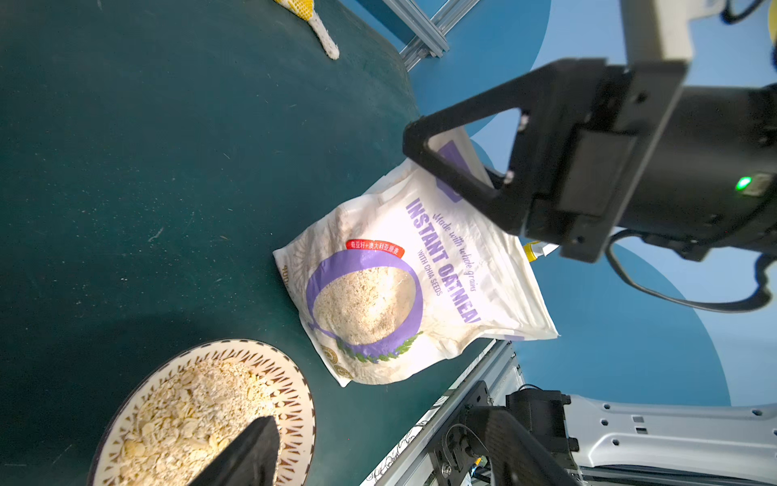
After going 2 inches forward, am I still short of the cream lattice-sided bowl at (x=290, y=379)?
yes
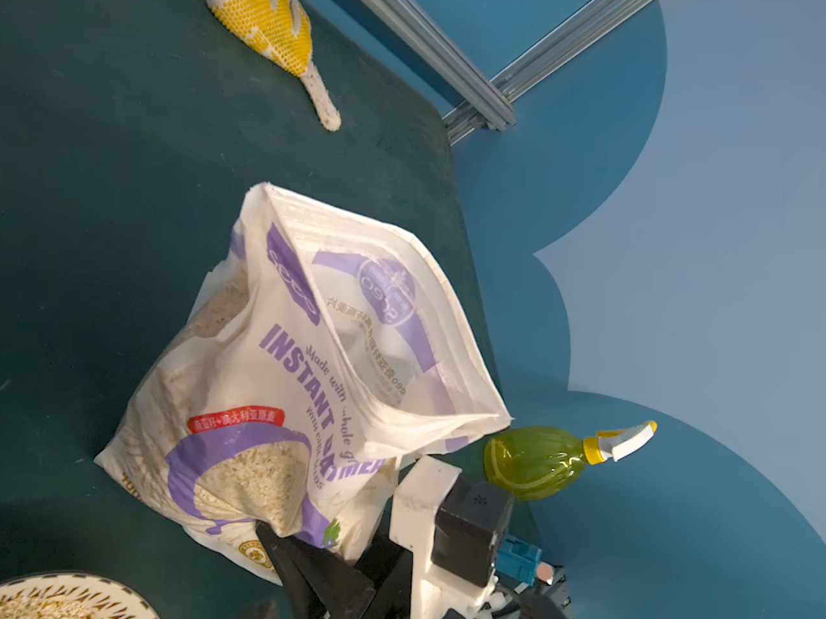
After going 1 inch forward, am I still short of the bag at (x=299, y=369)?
yes
